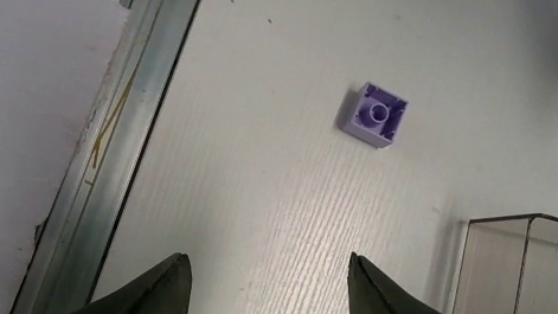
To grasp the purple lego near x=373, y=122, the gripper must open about 3 centimetres.
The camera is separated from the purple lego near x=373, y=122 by 31 centimetres.
